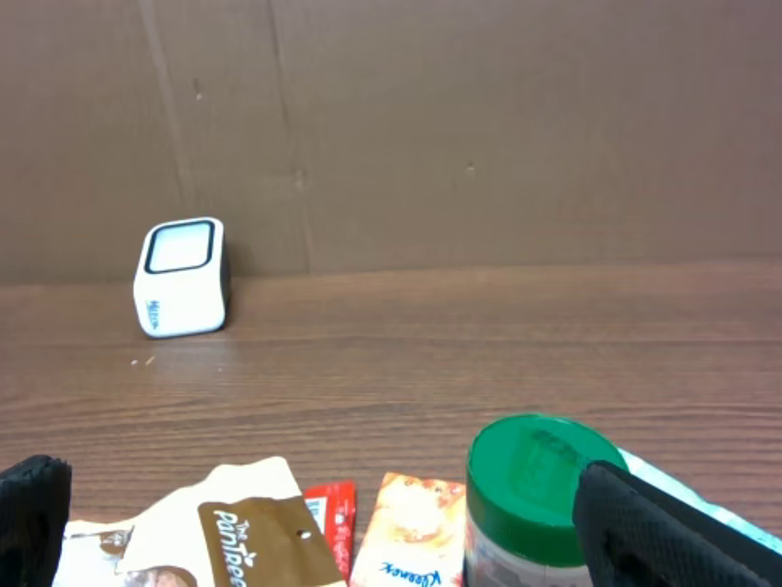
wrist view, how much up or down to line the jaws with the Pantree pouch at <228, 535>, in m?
down by 0.167

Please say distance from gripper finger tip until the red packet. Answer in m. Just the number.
0.242

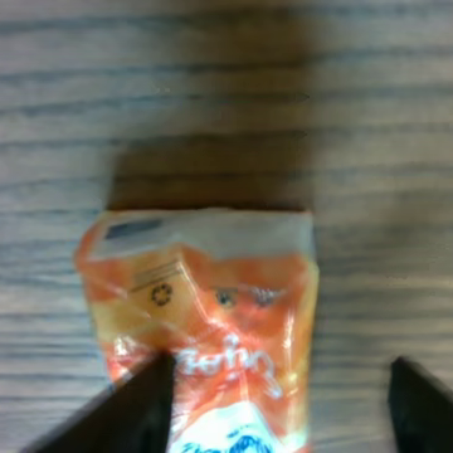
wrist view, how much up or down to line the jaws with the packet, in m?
up by 0.026

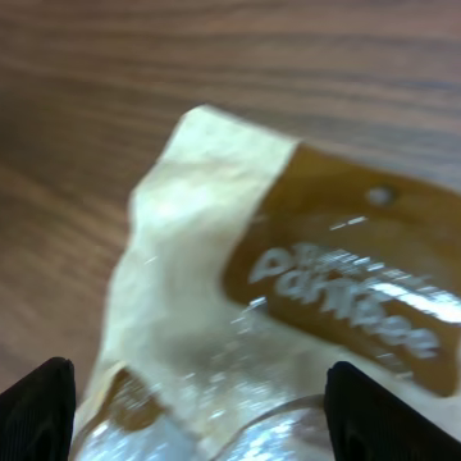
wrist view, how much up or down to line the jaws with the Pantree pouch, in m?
up by 0.008

